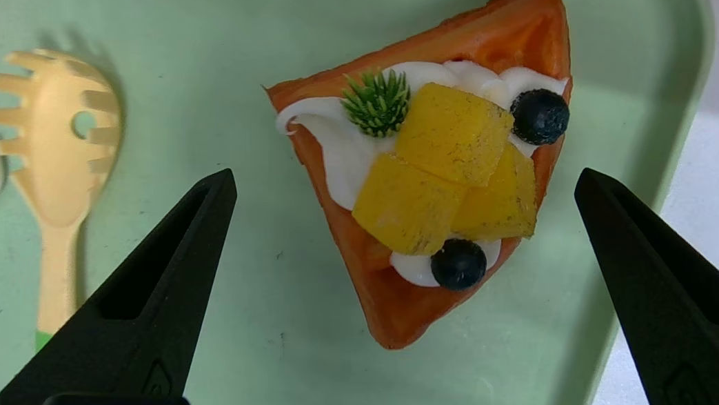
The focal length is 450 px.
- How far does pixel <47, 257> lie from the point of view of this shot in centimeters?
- 15.7 cm.
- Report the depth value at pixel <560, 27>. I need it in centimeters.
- 11.0 cm.
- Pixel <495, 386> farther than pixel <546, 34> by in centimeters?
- 5.7 cm.
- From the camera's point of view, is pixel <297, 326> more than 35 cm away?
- No.
